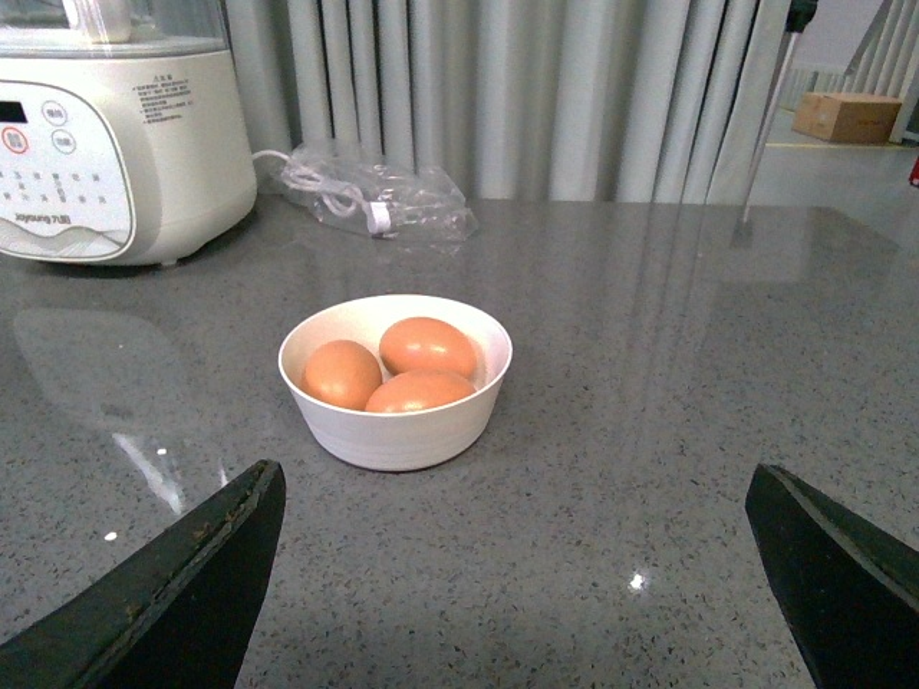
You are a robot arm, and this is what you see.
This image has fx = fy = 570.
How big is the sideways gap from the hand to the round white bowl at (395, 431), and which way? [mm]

Left: 37 mm.

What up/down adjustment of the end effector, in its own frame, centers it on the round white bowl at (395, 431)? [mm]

Down: 88 mm.

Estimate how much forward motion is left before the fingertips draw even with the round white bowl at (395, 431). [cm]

~12.7 cm.

